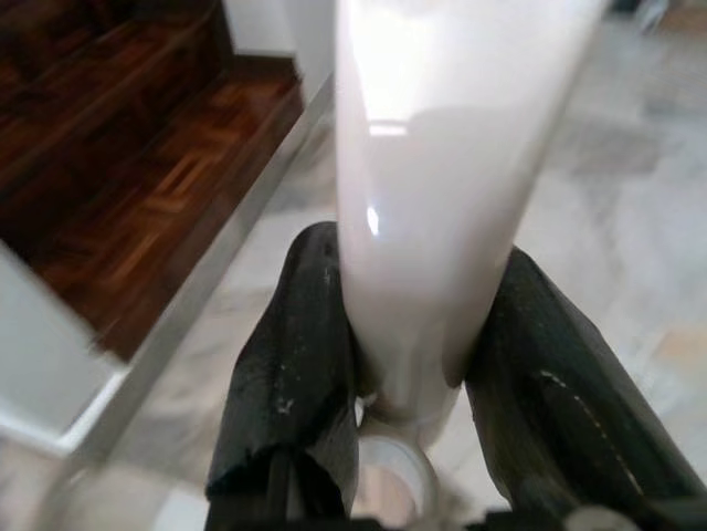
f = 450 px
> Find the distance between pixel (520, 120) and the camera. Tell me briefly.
That's 2.8 inches.
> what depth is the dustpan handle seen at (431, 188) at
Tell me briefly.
Roughly 3.0 inches.
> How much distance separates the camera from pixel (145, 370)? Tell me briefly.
33.5 inches or so.
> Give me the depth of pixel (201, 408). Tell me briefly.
That's 33.2 inches.
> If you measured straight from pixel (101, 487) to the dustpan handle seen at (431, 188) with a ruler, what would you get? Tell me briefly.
Around 37.1 inches, point to point.
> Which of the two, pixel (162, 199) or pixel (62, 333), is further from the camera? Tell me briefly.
I think pixel (162, 199).
